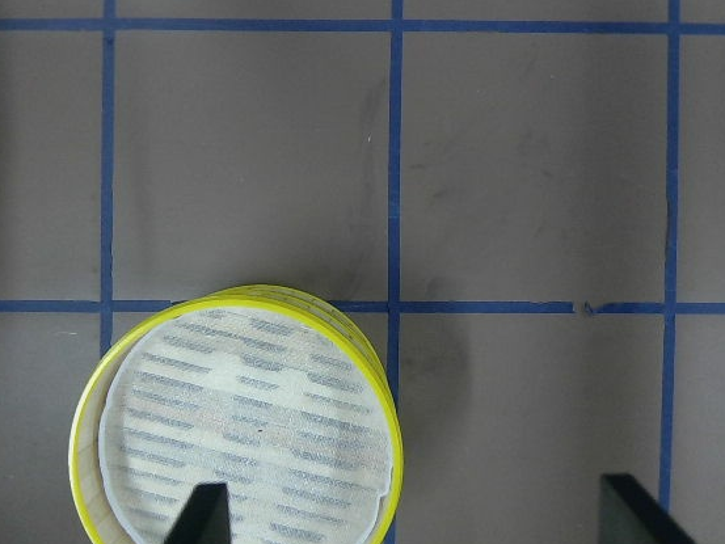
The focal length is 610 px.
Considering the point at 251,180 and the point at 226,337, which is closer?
the point at 226,337

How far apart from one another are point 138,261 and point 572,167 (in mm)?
378

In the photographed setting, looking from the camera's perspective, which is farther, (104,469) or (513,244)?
(513,244)

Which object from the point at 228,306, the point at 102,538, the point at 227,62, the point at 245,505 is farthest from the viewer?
the point at 227,62

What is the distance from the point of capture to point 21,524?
1.727 ft

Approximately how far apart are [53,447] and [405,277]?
33.6 cm

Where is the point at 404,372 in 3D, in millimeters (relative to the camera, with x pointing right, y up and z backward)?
(36, -87, -522)

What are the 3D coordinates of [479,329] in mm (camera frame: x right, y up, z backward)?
(100, -49, -519)

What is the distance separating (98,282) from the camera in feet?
1.698

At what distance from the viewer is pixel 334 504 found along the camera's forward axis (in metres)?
0.459

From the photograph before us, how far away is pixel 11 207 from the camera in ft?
1.689

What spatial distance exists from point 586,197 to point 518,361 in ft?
0.498

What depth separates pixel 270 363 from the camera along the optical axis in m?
0.444

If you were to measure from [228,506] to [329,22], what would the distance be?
17.76 inches

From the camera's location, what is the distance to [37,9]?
0.508 meters

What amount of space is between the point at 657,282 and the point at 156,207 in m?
0.431

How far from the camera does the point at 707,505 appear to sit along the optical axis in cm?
52.3

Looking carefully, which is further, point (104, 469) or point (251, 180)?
point (251, 180)

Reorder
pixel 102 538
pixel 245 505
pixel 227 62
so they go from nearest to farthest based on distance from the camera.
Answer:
pixel 102 538
pixel 245 505
pixel 227 62

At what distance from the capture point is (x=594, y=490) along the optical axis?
1.717ft

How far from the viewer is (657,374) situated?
518mm

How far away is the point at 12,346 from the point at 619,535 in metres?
0.524

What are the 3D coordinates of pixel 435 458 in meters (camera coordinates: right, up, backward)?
(0.063, -0.161, -0.524)
